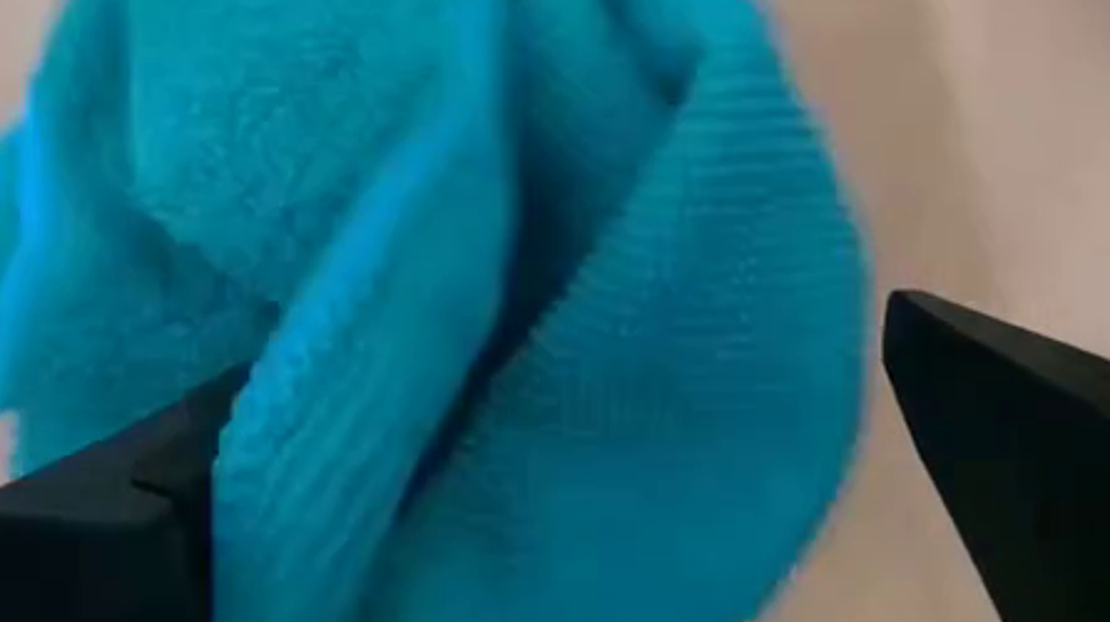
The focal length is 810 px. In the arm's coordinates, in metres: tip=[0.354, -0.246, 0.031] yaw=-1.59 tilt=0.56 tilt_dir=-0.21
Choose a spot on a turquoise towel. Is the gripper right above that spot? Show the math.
Turquoise towel: at (503, 182)
Where the gripper would land: (639, 339)
Offset right in the picture ≈ -0.019 m
Offset up in the picture ≈ 0.016 m
Picture right, in the arm's axes = (cos(yaw), sin(yaw)) = (cos(-1.59), sin(-1.59)) = (-0.019, -1.000)
Picture up, in the arm's axes = (-sin(yaw), cos(yaw)) = (1.000, -0.019)
Move = offset right × picture right + offset up × picture up = -0.019 × (-0.019, -1.000) + 0.016 × (1.000, -0.019) = (0.016, 0.019) m
Target = tip + move = (0.354, -0.246) + (0.016, 0.019) = (0.370, -0.227) m
Length of the move = √(0.016² + 0.019²) = 0.025 m
Lined up (within 0.02 m)? 0.025 ≥ 0.02, so no
